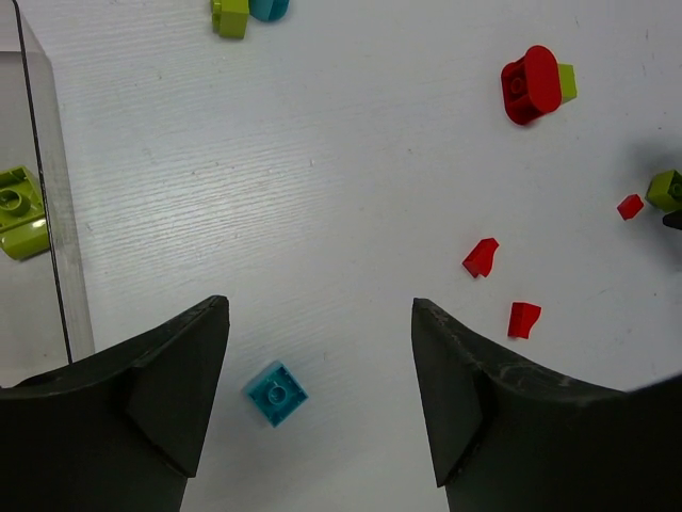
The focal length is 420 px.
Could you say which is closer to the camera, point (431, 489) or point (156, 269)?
point (156, 269)

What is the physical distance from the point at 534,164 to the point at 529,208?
0.148 ft

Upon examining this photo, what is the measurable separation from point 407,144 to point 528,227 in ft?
0.47

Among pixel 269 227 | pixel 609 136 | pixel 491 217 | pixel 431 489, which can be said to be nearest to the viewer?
pixel 269 227

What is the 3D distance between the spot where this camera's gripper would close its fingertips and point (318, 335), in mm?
181

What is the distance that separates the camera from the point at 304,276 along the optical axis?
1.067 ft

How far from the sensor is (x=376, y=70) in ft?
1.18

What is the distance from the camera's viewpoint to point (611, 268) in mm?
429

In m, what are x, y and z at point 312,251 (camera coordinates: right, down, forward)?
(-0.016, -0.007, 0.329)

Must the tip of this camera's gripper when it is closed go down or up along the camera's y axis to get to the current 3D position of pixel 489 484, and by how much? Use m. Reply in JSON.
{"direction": "down", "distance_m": 0.024}

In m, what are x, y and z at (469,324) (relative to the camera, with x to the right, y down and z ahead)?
(0.121, 0.057, 0.369)

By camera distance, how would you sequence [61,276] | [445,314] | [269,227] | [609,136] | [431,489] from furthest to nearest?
[609,136]
[431,489]
[269,227]
[61,276]
[445,314]

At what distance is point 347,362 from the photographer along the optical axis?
0.33m

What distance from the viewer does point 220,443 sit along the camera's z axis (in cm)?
29.6

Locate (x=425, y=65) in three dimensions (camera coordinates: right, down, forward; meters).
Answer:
(0.084, -0.176, 0.377)

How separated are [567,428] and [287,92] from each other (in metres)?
0.33

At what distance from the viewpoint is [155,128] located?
0.30 metres

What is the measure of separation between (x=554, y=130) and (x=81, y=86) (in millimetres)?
420

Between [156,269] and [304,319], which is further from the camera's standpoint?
[304,319]

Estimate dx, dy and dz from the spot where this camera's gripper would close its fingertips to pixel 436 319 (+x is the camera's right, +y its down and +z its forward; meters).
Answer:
(0.034, 0.000, -0.032)

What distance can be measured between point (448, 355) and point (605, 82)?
1.612ft

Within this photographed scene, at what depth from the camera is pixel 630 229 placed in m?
0.44

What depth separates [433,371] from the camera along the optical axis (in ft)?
0.38

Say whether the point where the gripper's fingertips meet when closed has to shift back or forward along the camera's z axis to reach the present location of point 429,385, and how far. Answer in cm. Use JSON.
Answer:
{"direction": "back", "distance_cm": 3.1}

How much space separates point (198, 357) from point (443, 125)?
32.9 centimetres

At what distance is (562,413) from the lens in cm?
5.0

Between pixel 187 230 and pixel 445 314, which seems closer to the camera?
pixel 445 314
